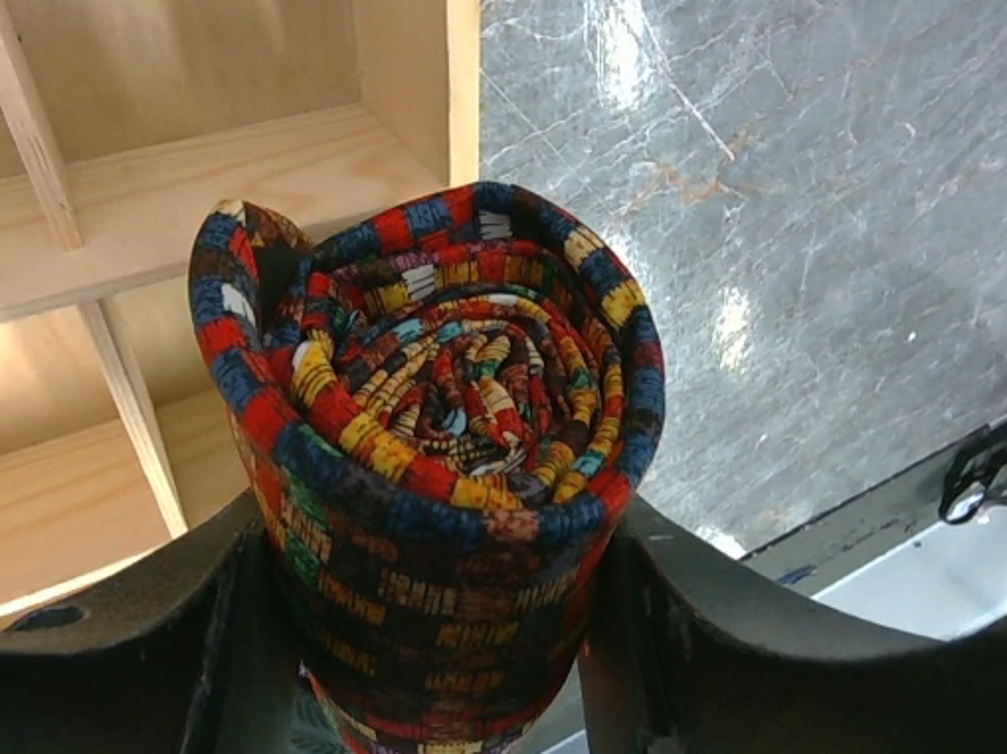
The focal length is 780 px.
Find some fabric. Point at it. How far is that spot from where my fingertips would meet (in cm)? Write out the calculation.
Where the fingertips would meet: at (442, 466), depth ≈ 14.9 cm
Fabric: at (436, 375), depth ≈ 11.0 cm
Ahead = object depth - fingertip depth = 11.0 - 14.9 = -3.9 cm
Right of the fingertips ≈ 0.0 cm
Down from the fingertips ≈ -1.8 cm
Distance = √(ahead² + right² + down²) = √((-3.9)² + 0.0² + (-1.8)²) = 4.3 cm
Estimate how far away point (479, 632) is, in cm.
9.2
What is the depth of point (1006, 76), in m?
0.312
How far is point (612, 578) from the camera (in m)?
0.098
